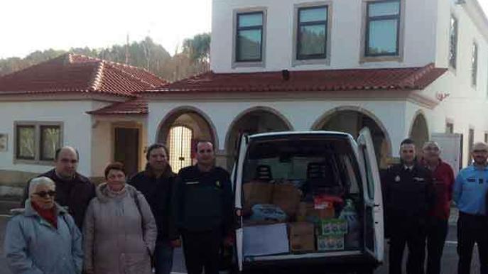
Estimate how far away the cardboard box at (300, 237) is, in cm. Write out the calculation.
Endpoints: (301, 222), (301, 252)
Actual span: about 32.4 cm
Span in pixels = 252 - 222 = 30 px
Focal length: about 570 px
Depth = focal length * actual span / span in pixels = 570 * 32.4 / 30 = 615.6 cm
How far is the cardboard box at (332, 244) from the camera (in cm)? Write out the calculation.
Endpoints: (316, 243), (344, 242)
Actual span: about 29.5 cm
Span in pixels = sqrt((344 - 316)^2 + (243 - 242)^2) = 28 px
Depth = focal length * actual span / span in pixels = 570 * 29.5 / 28 = 600.5 cm
